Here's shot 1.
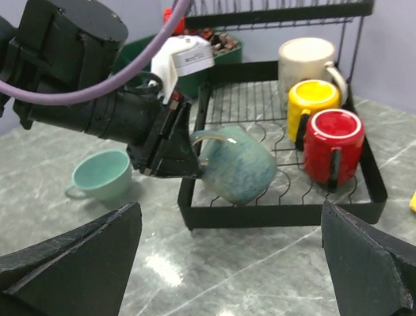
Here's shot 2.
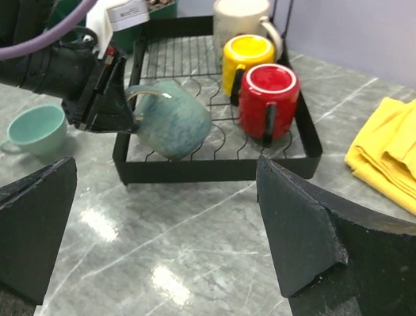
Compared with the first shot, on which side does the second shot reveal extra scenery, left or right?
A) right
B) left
A
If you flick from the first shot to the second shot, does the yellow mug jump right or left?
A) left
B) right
A
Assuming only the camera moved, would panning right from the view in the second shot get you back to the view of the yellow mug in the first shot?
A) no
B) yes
A
